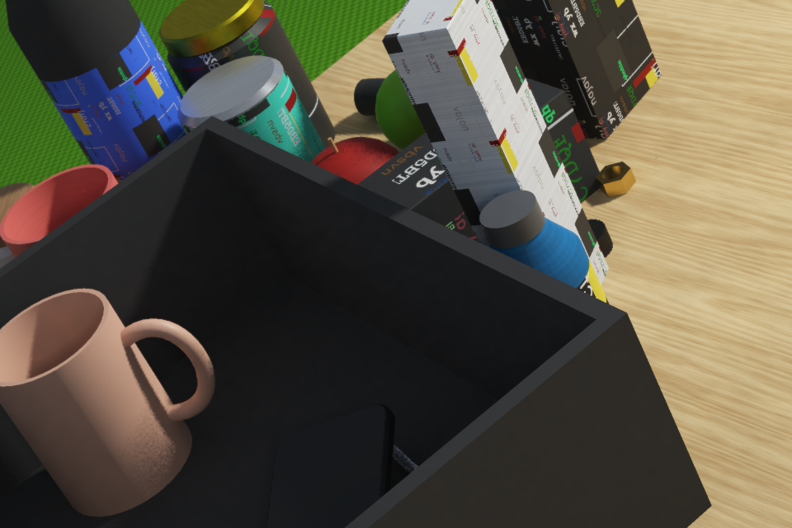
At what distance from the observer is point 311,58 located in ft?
10.73

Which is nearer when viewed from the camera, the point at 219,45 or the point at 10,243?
the point at 10,243

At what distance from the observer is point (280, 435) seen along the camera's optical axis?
103.4 cm

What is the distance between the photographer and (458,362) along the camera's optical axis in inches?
39.18

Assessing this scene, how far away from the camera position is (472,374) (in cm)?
98.8

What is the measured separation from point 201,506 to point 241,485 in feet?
0.08

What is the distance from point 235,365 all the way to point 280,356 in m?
0.03

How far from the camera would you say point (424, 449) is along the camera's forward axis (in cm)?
97.1

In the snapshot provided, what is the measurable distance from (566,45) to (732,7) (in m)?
0.16

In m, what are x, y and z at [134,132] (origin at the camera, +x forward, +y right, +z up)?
(1.194, -0.169, 0.085)

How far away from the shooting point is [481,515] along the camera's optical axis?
2.564 feet

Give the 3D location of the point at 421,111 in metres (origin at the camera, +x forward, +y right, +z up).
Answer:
(0.943, 0.013, 0.078)

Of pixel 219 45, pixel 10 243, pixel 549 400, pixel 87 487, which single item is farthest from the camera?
pixel 219 45

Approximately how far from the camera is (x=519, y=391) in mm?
781

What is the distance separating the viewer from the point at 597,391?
797 mm

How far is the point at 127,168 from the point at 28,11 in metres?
0.12

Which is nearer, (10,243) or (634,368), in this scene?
(634,368)

